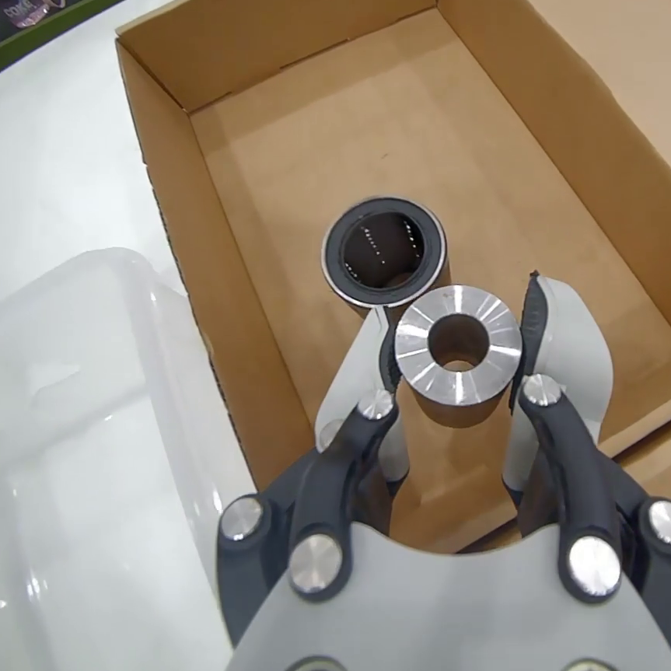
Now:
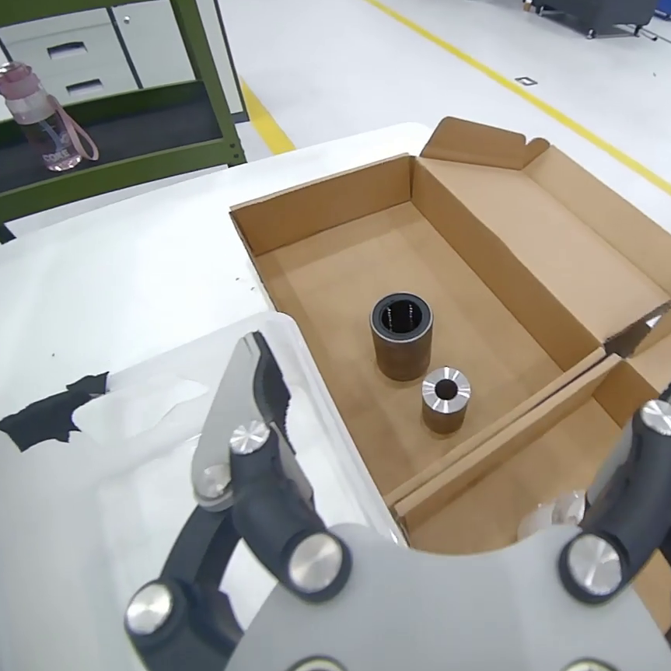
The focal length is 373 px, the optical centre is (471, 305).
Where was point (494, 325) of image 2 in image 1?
[569, 244]
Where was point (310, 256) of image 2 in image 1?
[268, 114]
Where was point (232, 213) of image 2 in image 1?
[121, 40]
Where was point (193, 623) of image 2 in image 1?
on the gripper
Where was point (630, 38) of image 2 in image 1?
out of view
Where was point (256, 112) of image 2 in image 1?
out of view
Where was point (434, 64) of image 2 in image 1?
out of view
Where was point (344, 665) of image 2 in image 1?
on the gripper
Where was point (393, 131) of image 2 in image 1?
out of view
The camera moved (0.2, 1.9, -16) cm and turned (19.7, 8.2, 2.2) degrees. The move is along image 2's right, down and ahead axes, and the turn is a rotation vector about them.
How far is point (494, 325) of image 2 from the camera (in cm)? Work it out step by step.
Same point in image 1: (569, 244)
Lens distortion: small
Corrected for the turn = (569, 244) rotated by (-19.7, -8.2, -2.2) degrees = (513, 371)
Shift in y = 371 - 325 = 46 px
Pixels from centre = 371 - 305 = 66 px
Depth = (focal length * move down - pixels from centre * move ahead) / shift = (373 * 1.9 - 66 * (-16)) / 46 = (708.7 - (-1056)) / 46 = 1764.7 / 46 = 38.4 cm
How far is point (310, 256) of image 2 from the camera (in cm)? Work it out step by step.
Same point in image 1: (268, 114)
Lens distortion: small
Corrected for the turn = (268, 114) rotated by (-19.7, -8.2, -2.2) degrees = (214, 255)
Shift in x = 214 - 310 = -96 px
Pixels from centre = 214 - 471 = -257 px
Depth = (focal length * move right - pixels from centre * move ahead) / shift = (373 * 0.2 - (-257) * (-16)) / (-96) = (74.6 - 4112) / (-96) = -4037.4 / (-96) = 42.1 cm
